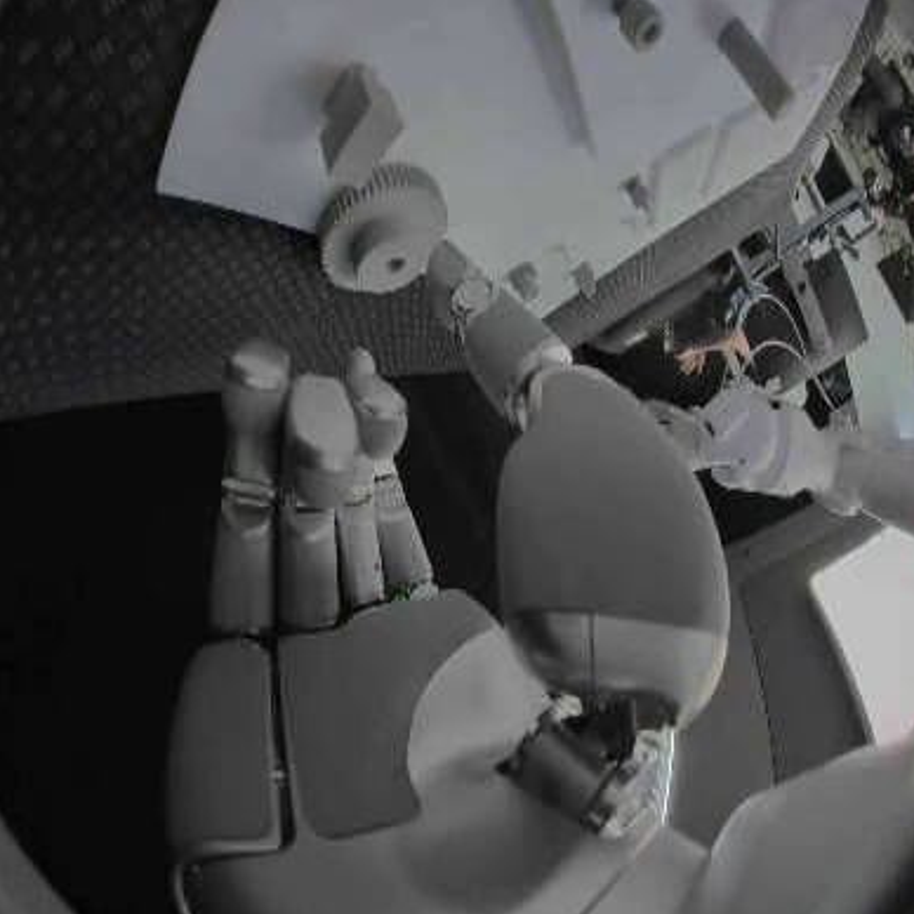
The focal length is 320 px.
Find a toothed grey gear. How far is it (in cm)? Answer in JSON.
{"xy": [378, 236], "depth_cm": 11.8}
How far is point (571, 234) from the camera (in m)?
0.221
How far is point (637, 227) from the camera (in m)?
0.247
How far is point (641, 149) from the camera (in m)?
0.148
